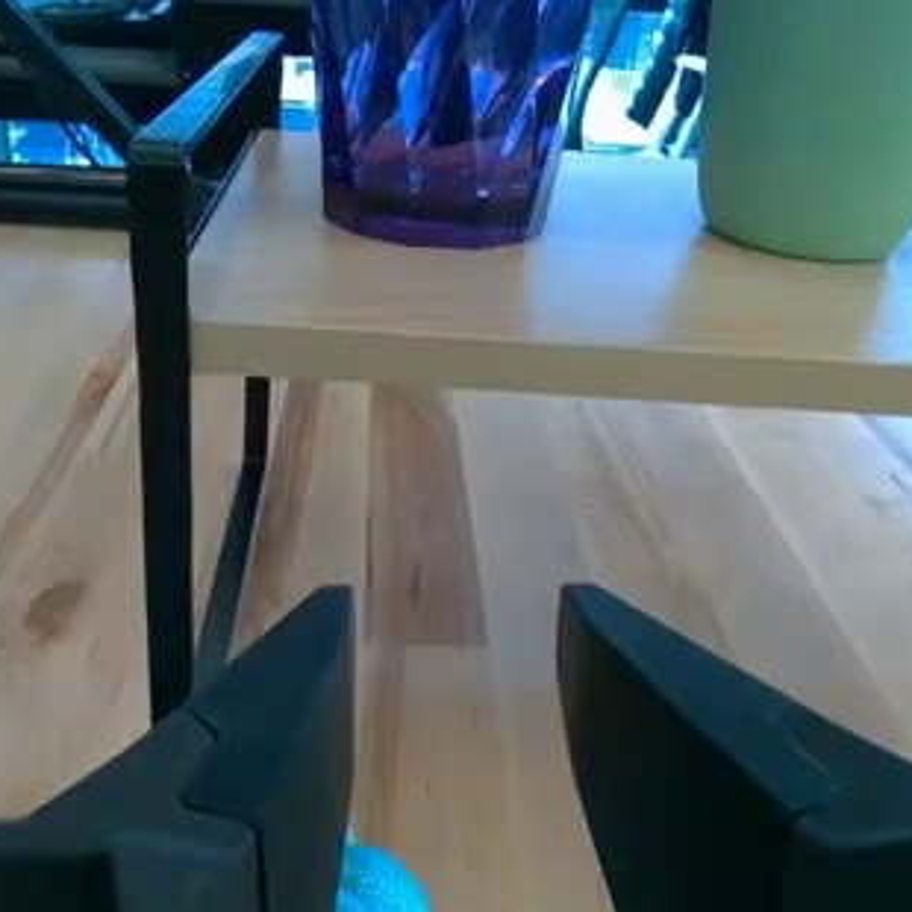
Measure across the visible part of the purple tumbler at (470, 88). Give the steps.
Physical size: about 6.1 cm
Edges: (319, 88), (566, 88)
Size in the image = 566 - 319 = 247 px
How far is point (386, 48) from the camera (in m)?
0.223
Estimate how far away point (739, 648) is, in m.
0.343
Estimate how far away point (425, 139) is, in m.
0.232
